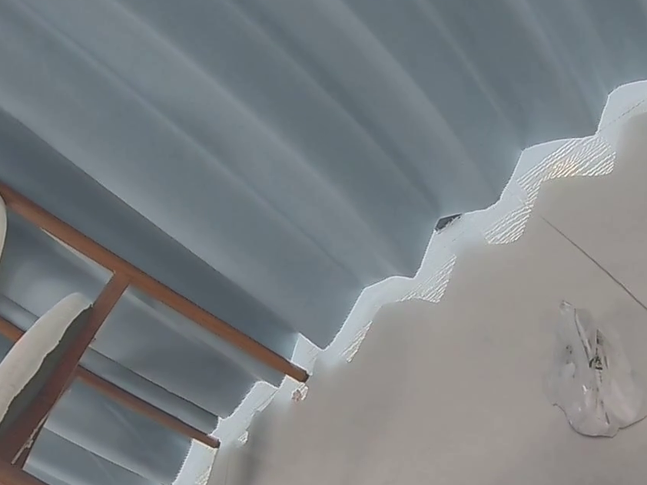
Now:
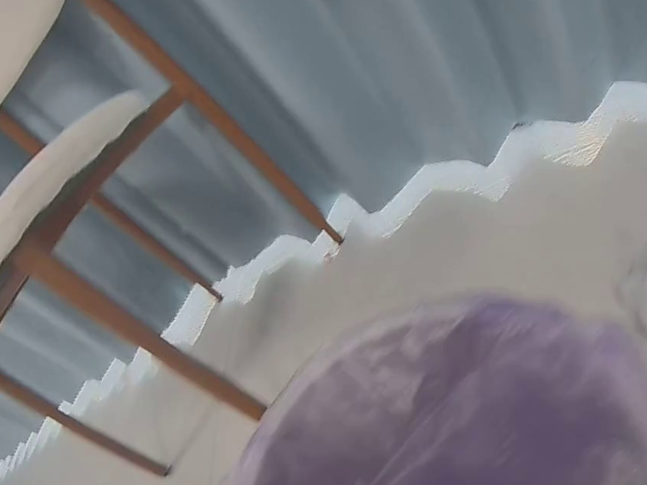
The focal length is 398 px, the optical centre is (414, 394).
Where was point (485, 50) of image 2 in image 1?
[381, 163]
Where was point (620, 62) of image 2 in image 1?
[519, 125]
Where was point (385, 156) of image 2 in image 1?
[323, 289]
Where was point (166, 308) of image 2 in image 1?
[171, 460]
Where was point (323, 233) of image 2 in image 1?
[286, 375]
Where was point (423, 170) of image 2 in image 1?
[364, 292]
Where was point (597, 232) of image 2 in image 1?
[522, 320]
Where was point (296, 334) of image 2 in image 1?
[275, 476]
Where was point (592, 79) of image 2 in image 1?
[493, 153]
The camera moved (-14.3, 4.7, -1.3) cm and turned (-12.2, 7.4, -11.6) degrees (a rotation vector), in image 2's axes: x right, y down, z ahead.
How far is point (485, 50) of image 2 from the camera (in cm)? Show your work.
Match in image 1: (381, 163)
Lens distortion: too large to triangulate
Depth ≈ 49.0 cm
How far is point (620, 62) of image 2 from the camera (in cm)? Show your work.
Match in image 1: (519, 125)
Lens distortion: too large to triangulate
Depth ≈ 49.8 cm
